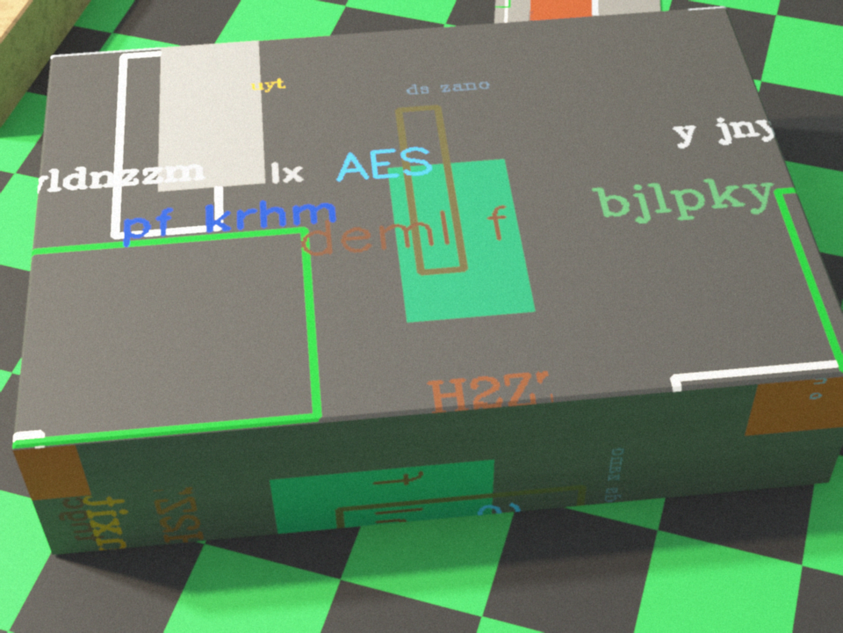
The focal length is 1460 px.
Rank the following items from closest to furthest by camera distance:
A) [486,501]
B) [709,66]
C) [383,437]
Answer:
[383,437]
[486,501]
[709,66]

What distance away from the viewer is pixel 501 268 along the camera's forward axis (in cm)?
34.6

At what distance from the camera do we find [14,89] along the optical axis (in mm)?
449

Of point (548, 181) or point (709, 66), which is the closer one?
point (548, 181)

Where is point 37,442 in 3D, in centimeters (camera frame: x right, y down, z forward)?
(-8.3, 2.7, 31.5)

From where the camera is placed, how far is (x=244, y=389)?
1.061 ft

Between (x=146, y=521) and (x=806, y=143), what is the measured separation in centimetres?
22.7

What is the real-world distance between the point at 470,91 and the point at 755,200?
8.1cm

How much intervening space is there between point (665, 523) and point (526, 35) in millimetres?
140

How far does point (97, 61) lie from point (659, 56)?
0.153m

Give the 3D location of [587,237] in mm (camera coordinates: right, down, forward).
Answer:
(40, -19, 353)

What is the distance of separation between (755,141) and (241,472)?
15.6 centimetres

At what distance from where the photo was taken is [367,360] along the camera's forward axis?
1.078ft

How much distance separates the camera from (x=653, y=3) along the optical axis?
18.95 inches

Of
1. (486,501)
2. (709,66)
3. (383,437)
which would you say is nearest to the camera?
(383,437)

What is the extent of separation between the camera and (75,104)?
38.7 cm

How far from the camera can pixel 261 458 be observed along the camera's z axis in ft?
1.070

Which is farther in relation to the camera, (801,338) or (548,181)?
(548,181)

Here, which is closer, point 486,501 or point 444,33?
point 486,501

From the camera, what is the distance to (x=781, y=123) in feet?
1.457

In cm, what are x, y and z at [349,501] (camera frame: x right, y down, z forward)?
(-1.7, 4.3, 34.2)

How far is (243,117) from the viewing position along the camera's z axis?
38.2cm
